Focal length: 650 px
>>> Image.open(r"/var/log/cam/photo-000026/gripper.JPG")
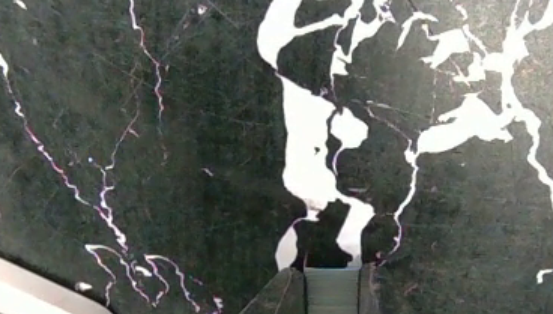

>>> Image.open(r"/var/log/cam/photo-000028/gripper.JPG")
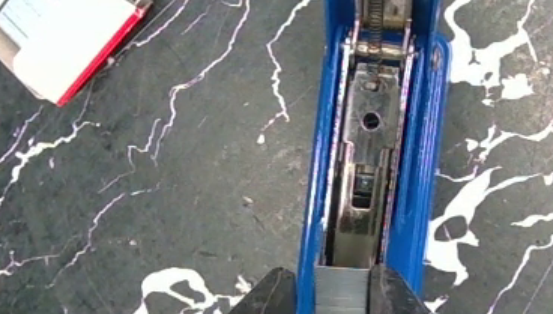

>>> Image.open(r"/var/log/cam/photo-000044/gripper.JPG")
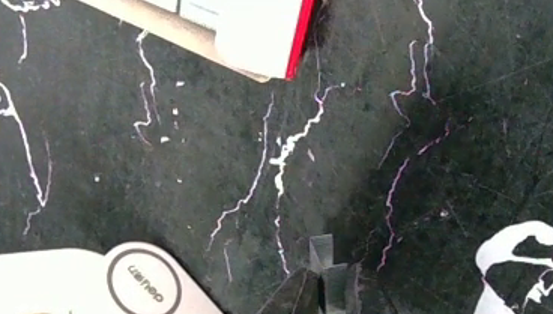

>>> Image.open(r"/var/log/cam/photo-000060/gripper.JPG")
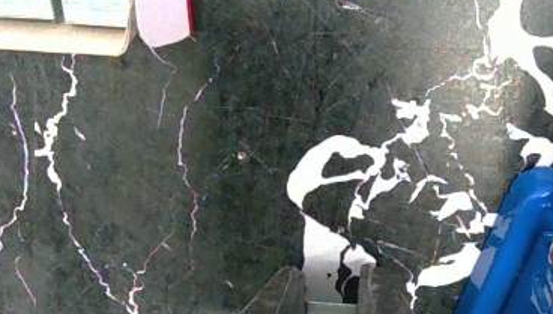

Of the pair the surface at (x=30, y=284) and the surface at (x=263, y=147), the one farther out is the surface at (x=30, y=284).
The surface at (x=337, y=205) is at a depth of 14.1cm.
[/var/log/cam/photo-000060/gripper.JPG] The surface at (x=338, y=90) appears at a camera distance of 12.9cm.
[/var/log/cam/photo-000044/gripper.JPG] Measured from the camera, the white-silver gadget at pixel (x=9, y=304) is 15.3cm away.
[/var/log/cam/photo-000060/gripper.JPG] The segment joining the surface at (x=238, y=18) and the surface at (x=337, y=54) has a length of 2.0cm.
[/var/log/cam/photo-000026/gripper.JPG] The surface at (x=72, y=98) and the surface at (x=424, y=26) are 7.0cm apart.
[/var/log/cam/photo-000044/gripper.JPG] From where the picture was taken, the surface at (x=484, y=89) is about 12.6cm away.
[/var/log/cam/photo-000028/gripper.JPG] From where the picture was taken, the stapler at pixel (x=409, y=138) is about 14.8cm away.
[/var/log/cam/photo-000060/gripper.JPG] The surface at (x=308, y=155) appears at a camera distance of 13.6cm.
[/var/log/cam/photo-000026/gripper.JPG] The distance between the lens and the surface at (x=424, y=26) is 12.1cm.
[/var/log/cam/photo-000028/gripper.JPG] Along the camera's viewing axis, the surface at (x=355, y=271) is 14.8cm out.
